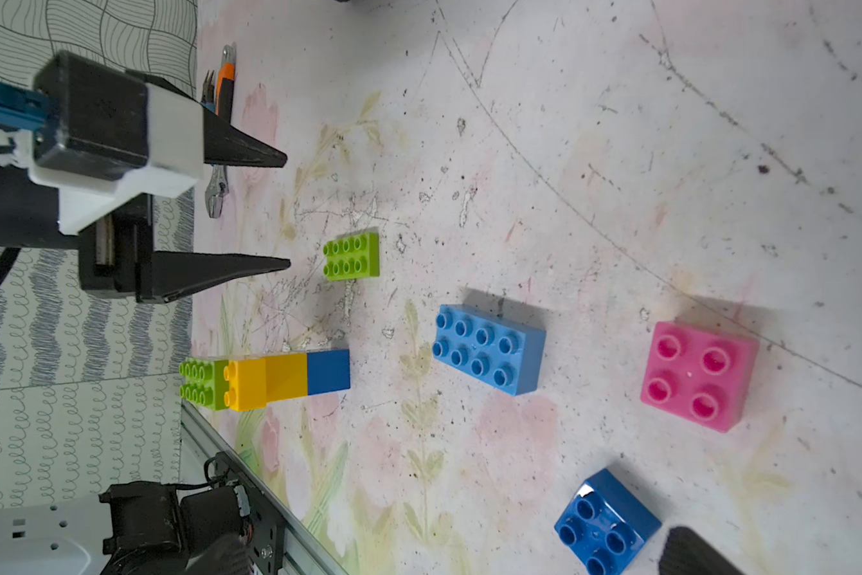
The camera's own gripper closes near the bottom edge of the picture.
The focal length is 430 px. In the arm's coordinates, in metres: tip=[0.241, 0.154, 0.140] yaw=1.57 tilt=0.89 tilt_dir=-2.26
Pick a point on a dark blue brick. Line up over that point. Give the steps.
Dark blue brick: pixel (605, 527)
Spot straight below the gripper: (660, 447)
Error right in the image ≈ -0.018 m
Error up in the image ≈ -0.033 m
Image right, in the arm's axes = (cos(yaw), sin(yaw)) = (cos(1.57), sin(1.57)) = (0.001, 1.000)
Image up, in the arm's axes = (-sin(yaw), cos(yaw)) = (-1.000, 0.001)
Move = error right * image right + error up * image up = -0.018 * (0.001, 1.000) + (-0.033) * (-1.000, 0.001) = (0.033, -0.018) m
Target = tip + move = (0.241, 0.154) + (0.033, -0.018) = (0.274, 0.136) m
Length of the move = sqrt(0.033^2 + (-0.018)^2) = 0.038 m
Lined up before moving (within 0.02 m)? 0.038 >= 0.02, so no
